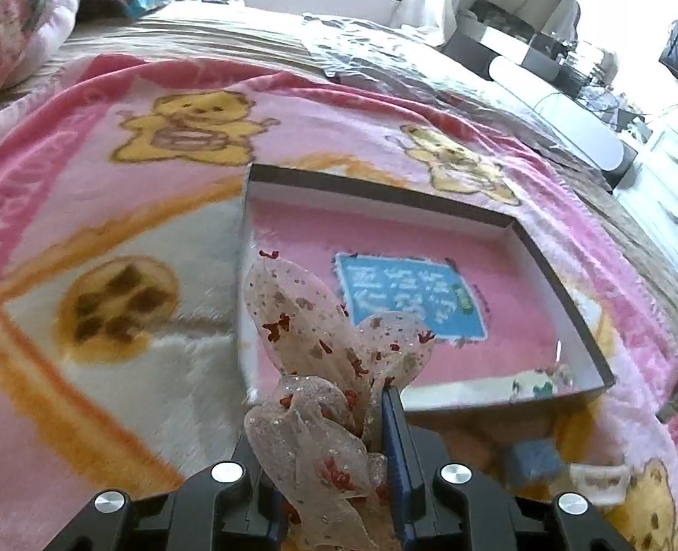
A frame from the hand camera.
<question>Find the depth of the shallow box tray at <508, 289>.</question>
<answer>36.9 cm</answer>
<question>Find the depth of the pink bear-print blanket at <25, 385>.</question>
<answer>17.1 cm</answer>
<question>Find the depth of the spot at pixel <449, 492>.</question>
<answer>6.6 cm</answer>
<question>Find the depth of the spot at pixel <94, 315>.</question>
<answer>22.3 cm</answer>
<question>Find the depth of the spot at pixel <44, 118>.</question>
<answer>35.4 cm</answer>
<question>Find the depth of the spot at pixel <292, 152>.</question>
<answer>43.8 cm</answer>
